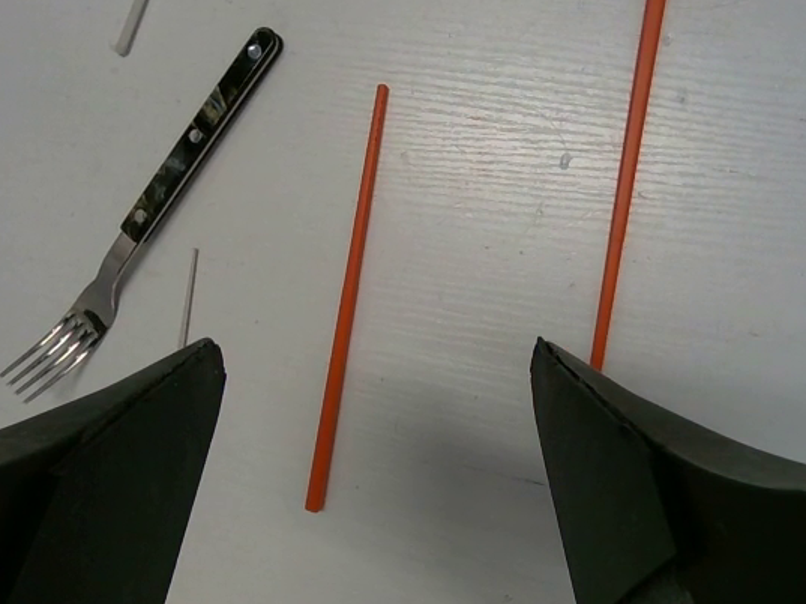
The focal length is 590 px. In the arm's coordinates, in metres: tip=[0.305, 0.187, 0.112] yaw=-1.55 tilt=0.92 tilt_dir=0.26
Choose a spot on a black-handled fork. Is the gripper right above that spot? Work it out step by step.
Black-handled fork: pixel (78, 332)
Where the gripper would land: (457, 329)
Offset right in the picture ≈ -0.195 m
Offset up in the picture ≈ -0.008 m
Picture right, in the arm's axes = (cos(yaw), sin(yaw)) = (cos(-1.55), sin(-1.55)) = (0.021, -1.000)
Picture up, in the arm's axes = (-sin(yaw), cos(yaw)) = (1.000, 0.021)
Move = offset right × picture right + offset up × picture up = -0.195 × (0.021, -1.000) + (-0.008) × (1.000, 0.021) = (-0.012, 0.195) m
Goal = tip + move = (0.305, 0.187) + (-0.012, 0.195) = (0.293, 0.382) m
Distance to move = √((-0.012)² + 0.195²) = 0.195 m
Lined up (within 0.02 m)? 0.195 ≥ 0.02, so no
